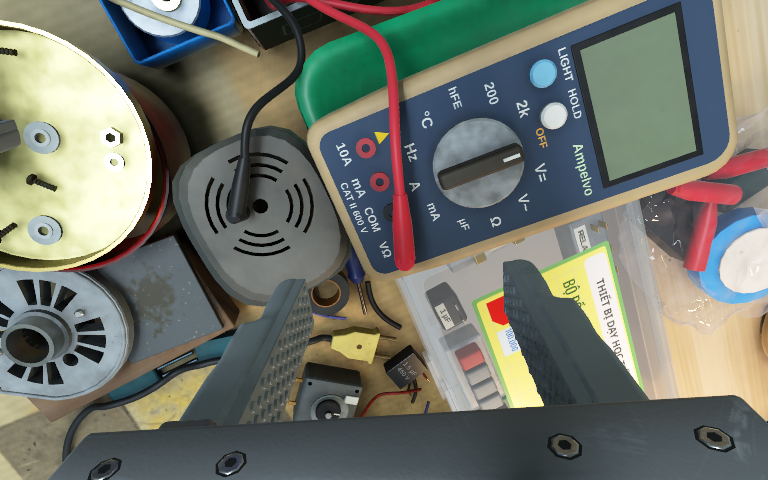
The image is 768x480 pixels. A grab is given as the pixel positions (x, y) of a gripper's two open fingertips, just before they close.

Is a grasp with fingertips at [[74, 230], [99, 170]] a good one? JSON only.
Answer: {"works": false, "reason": "misses"}

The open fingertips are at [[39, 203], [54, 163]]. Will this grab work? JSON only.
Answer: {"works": true}

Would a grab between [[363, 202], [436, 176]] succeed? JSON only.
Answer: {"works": true}

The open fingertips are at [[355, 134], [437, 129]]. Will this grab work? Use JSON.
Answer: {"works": true}

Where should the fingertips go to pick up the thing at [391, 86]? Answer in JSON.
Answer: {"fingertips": [[369, 168], [432, 165]]}

